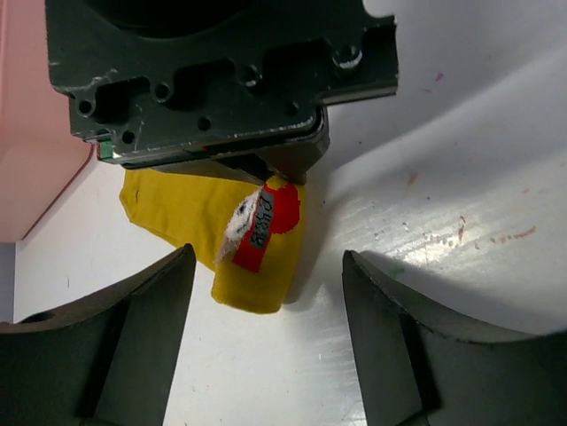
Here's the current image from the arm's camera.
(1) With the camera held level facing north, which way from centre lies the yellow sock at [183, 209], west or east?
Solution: West.
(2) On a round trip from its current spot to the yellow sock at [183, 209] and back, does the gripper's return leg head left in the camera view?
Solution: No.
